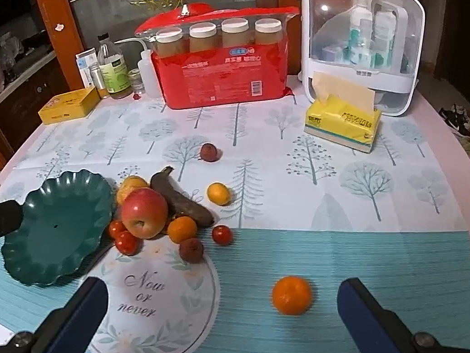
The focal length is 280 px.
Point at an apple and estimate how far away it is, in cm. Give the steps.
Pixel: (144, 209)
Endpoints: (127, 195), (161, 230)
Size in pixels = √((161 − 127)² + (230 − 195)²) = 49 px
Physical size ≈ 6.7 cm
Depth = focal length × physical size ÷ size in pixels = 280 × 6.7 ÷ 49 = 38.3 cm
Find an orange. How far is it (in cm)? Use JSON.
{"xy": [290, 293], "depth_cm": 28.3}
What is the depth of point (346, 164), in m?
0.45
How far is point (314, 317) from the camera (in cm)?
29.1
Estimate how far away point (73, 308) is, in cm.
8.9
